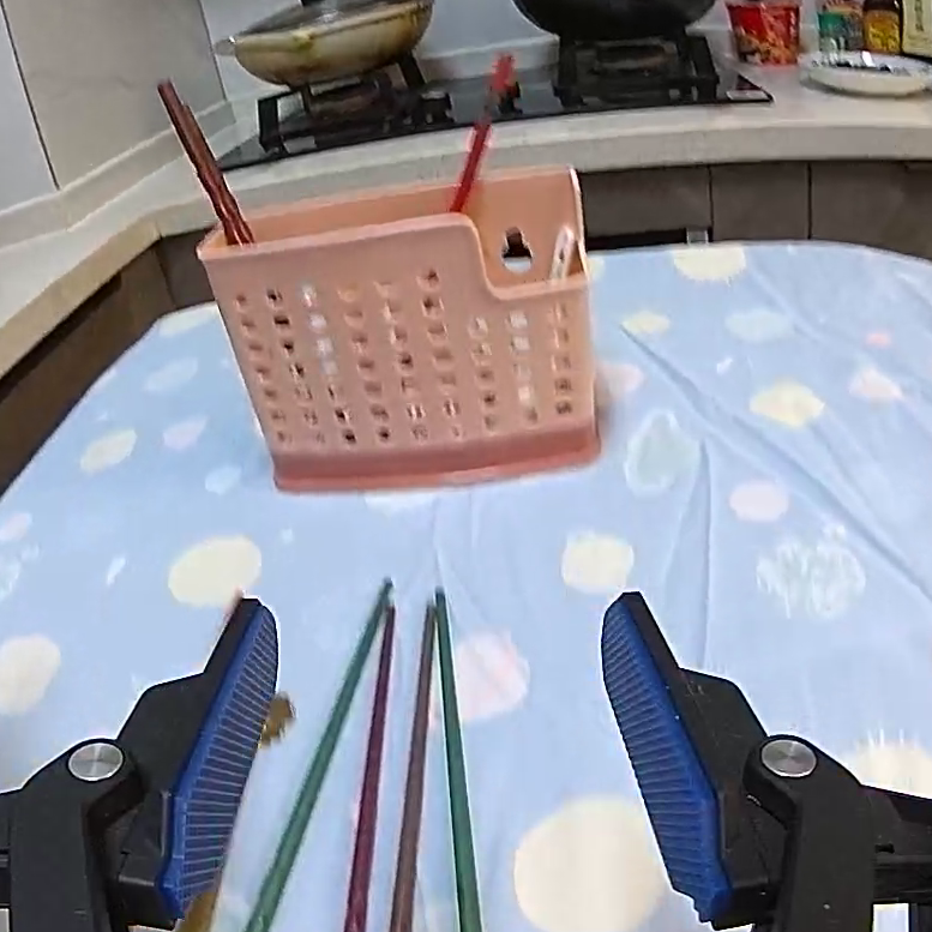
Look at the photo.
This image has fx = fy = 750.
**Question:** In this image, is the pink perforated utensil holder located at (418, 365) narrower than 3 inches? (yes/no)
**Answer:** No

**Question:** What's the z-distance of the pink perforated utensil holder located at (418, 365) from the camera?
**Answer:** About 14.4 inches

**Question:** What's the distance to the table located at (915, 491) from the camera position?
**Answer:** About 12.8 inches

